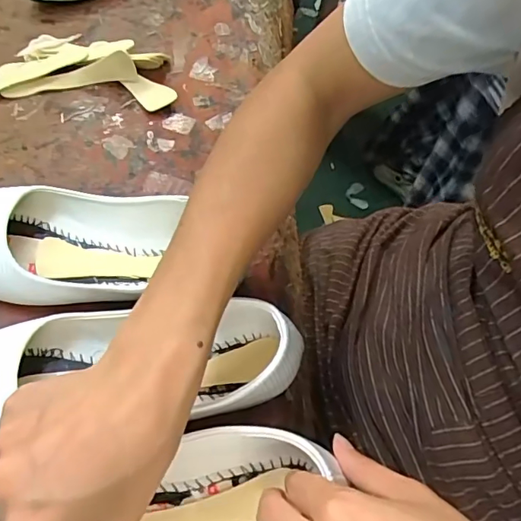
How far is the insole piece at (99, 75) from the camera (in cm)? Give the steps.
Opposite edges: (7, 88), (170, 104)
Real span ≈ 16.3 cm
Span in pixels = √((170 - 7)² + (104 - 88)²) = 164 px
Focal length ≈ 490 px
Depth = focal length × real span / span in pixels = 490 × 16.3 / 164 = 48.7 cm
